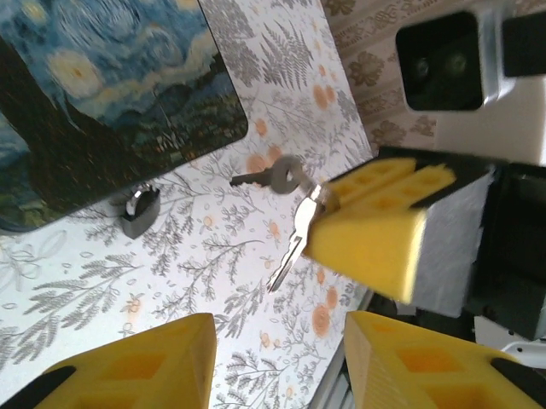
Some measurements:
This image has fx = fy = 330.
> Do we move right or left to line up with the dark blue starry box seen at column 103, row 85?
left
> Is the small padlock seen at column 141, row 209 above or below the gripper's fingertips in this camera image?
above
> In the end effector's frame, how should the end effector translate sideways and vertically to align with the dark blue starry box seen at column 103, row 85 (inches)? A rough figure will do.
left by 4 in; up by 2 in
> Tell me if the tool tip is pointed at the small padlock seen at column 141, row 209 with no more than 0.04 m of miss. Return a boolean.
false
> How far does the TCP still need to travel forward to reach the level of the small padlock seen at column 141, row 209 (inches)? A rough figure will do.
5 in
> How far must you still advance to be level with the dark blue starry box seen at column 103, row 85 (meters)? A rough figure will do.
0.11 m
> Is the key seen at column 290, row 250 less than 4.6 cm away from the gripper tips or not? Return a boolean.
true
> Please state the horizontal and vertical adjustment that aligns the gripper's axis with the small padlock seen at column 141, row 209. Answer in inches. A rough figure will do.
left by 4 in; down by 1 in
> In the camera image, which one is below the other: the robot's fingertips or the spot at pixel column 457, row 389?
the spot at pixel column 457, row 389
